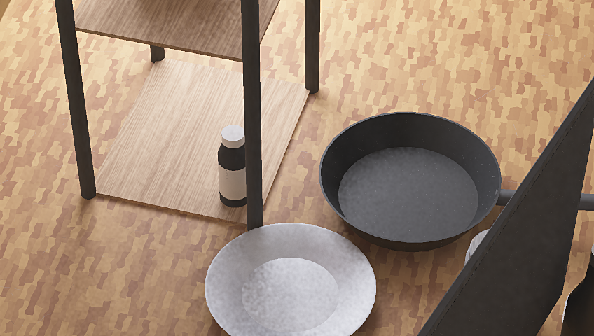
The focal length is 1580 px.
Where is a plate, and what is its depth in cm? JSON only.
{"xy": [290, 283], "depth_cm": 199.0}
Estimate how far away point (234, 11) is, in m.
1.915
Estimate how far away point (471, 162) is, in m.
2.123
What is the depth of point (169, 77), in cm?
225.9
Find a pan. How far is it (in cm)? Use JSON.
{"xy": [412, 180], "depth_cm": 211.7}
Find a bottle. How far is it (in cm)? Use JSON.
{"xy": [232, 166], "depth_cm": 202.5}
